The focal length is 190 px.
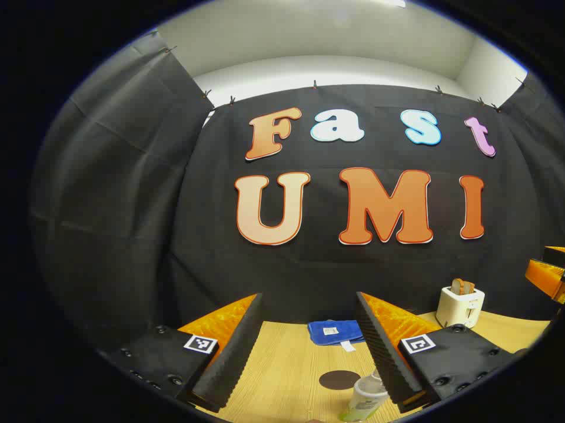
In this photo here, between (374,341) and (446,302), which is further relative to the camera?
(446,302)

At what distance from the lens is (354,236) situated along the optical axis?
0.600 meters

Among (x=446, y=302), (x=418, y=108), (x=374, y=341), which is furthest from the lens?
(x=418, y=108)

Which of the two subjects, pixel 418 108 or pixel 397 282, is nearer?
pixel 397 282

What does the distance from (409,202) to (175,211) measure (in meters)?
1.016

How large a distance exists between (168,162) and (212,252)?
550 mm

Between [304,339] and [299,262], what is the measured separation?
0.331 metres

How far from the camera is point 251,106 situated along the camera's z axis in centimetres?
109.2

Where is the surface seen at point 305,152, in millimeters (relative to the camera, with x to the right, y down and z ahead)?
(96, -295, 783)

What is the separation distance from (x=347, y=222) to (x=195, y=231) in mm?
653

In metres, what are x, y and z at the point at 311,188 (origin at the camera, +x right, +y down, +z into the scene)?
(0.107, -0.100, 0.702)

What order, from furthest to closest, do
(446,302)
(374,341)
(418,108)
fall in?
(418,108) > (446,302) > (374,341)

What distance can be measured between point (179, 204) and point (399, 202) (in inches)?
38.23

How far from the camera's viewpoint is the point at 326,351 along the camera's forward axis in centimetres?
42.5

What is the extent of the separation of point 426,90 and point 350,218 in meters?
1.189

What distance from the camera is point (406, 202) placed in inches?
22.34

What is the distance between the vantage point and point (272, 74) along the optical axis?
51.52 inches

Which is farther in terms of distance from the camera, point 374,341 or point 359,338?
point 359,338

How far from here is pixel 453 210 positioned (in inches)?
19.93

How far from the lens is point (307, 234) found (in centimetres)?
65.7

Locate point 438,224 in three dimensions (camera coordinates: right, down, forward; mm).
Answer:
(570, 54, 519)

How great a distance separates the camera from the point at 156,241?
650mm

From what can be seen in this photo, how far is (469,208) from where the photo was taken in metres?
0.477
